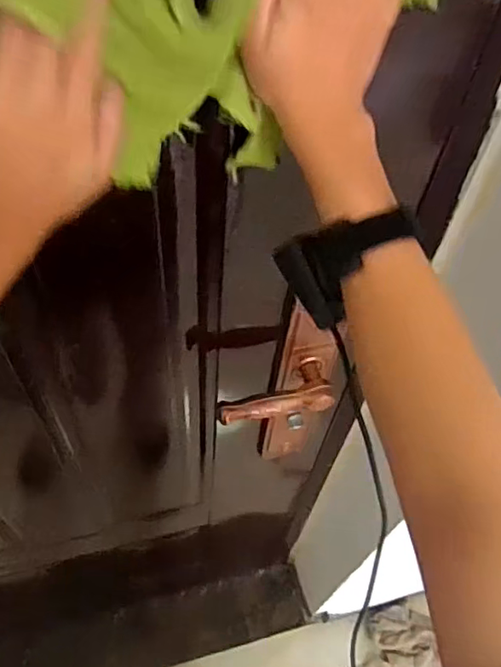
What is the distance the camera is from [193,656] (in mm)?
1396

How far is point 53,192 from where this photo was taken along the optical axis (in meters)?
0.34

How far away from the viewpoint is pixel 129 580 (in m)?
1.39

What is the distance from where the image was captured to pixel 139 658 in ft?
4.55

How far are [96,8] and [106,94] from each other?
4.7cm

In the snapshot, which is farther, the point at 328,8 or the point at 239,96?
the point at 239,96

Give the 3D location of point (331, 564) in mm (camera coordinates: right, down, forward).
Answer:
(189, 562, 1286)

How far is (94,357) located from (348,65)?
1043 millimetres

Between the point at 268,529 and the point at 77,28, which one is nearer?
the point at 77,28

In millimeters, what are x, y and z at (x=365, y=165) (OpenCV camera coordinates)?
(70, -102, 340)

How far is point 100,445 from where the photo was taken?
50.33 inches

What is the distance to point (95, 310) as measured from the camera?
1.23 metres

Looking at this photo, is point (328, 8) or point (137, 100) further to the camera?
point (137, 100)

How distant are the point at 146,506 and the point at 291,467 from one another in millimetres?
381

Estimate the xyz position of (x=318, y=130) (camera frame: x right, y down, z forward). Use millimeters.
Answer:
(39, -121, 331)

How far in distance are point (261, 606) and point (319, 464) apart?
544 millimetres

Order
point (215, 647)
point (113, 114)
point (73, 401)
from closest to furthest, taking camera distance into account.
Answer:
point (113, 114) → point (73, 401) → point (215, 647)

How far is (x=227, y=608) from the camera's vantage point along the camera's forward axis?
141.2 centimetres

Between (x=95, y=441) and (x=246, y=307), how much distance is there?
0.58 metres

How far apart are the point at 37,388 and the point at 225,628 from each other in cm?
81.0

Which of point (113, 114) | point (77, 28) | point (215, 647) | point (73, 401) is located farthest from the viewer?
point (215, 647)

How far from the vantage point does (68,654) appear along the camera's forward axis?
4.442ft

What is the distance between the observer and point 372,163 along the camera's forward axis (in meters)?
0.34
